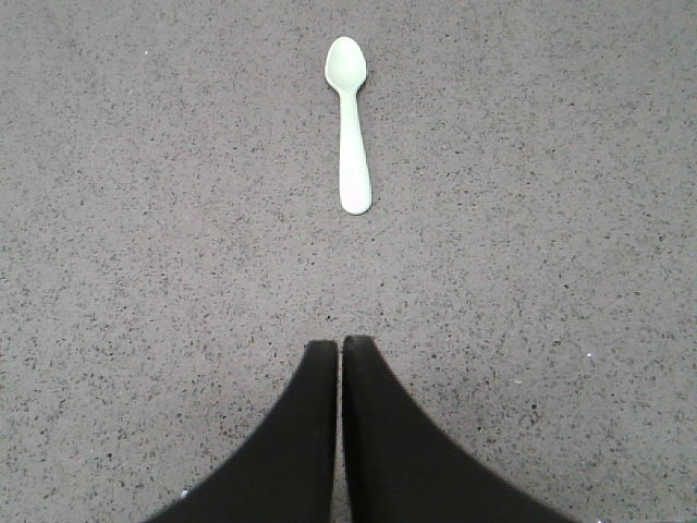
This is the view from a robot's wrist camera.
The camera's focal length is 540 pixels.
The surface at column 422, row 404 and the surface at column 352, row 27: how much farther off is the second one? 15.0 centimetres
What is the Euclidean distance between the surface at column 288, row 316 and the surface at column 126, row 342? 10.2 centimetres
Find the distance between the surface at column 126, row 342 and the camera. 34.0 centimetres
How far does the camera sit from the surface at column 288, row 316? 34.1 centimetres
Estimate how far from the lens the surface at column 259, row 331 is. 33.8 centimetres
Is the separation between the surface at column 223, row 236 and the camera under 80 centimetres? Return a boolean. true
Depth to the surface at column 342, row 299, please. 34.5 centimetres
